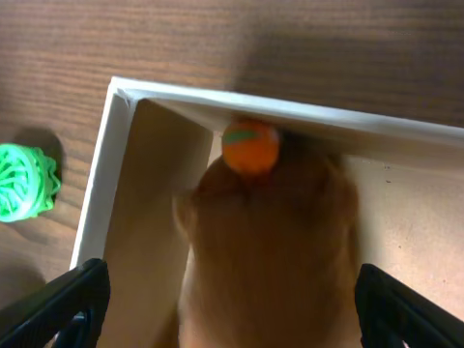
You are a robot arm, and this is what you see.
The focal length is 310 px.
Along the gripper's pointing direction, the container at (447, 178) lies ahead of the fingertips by 3 in.
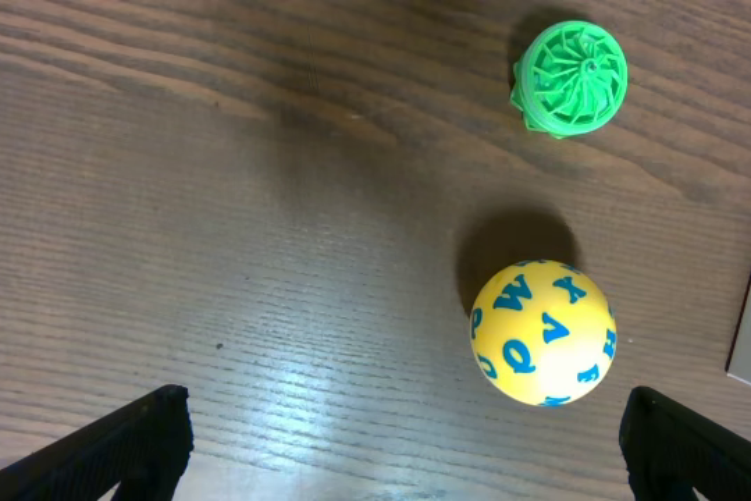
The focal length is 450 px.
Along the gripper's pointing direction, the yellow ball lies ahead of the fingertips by 3 in.
